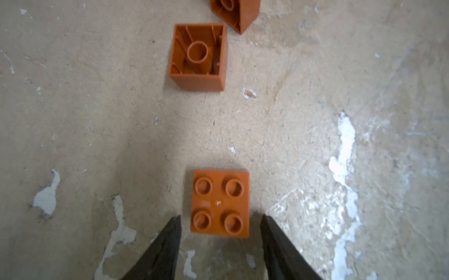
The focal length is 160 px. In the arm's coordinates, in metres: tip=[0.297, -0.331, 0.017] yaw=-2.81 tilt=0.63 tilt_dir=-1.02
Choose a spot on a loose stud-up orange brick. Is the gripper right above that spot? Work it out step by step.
Loose stud-up orange brick: at (221, 203)
Spot straight below the gripper: (222, 226)
Error right in the picture ~ 0.001 m
Error up in the picture ~ 0.015 m
Picture right, in the arm's axes = (cos(yaw), sin(yaw)) = (cos(-2.81), sin(-2.81)) = (-0.946, -0.326)
Picture up, in the arm's axes = (-sin(yaw), cos(yaw)) = (0.326, -0.946)
Move = error right * picture right + error up * picture up = 0.001 * (-0.946, -0.326) + 0.015 * (0.326, -0.946) = (0.004, -0.015) m
Target = tip + move = (0.297, -0.331) + (0.004, -0.015) = (0.301, -0.346) m
Distance to move = sqrt(0.004**2 + (-0.015)**2) = 0.016 m
Lined up (within 0.02 m)? 0.016 < 0.02, so yes
